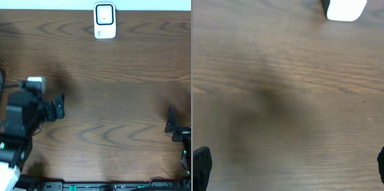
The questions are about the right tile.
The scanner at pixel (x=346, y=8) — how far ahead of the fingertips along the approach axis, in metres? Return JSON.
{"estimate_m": 0.368}
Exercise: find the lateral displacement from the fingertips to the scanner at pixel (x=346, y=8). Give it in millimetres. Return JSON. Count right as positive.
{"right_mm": 118}
